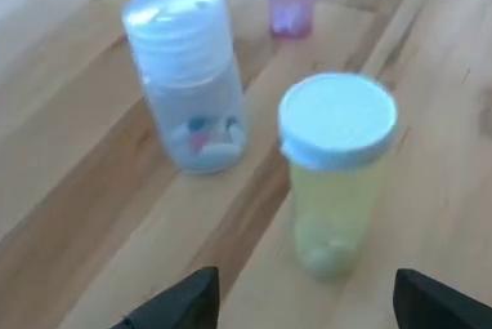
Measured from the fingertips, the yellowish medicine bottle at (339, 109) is 5 cm away.
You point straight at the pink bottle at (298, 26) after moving 0 cm to the left and 7 cm up.
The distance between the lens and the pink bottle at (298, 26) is 21 cm.
